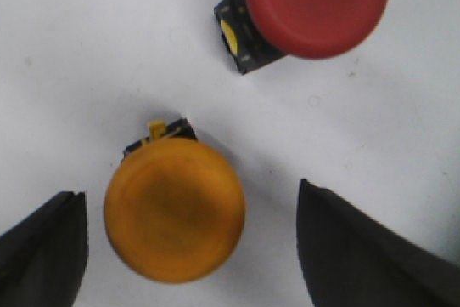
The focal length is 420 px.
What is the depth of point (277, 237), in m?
0.191
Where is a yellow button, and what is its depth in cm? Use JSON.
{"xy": [175, 203], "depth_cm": 11.1}
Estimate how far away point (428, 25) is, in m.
0.191
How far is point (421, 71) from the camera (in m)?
0.192
